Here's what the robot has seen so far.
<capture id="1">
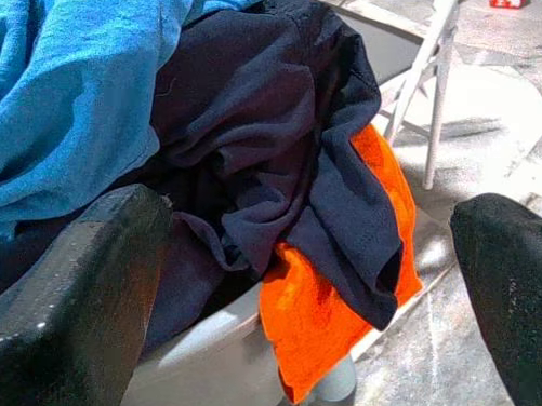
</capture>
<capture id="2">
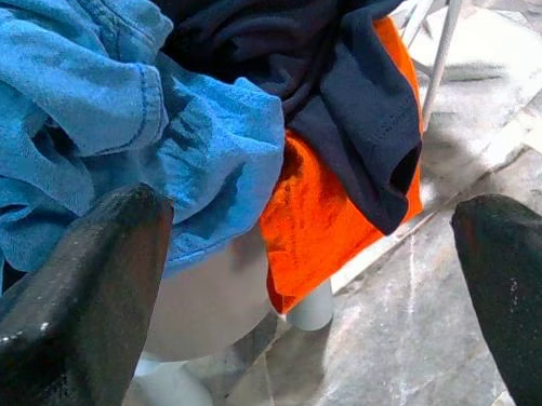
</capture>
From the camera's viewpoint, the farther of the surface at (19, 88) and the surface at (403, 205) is the surface at (403, 205).
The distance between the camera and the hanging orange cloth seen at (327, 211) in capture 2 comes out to 21.8 centimeters.
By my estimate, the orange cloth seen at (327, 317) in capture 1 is 23.9 centimeters from the camera.
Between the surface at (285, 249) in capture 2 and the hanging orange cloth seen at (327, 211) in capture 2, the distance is 3.0 centimeters.
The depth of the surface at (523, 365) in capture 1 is 7.2 centimeters.
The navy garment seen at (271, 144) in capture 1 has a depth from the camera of 22.9 centimeters.
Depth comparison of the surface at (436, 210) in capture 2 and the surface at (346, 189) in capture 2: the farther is the surface at (436, 210) in capture 2.
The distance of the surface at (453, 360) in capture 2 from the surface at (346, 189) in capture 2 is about 64.3 centimeters.
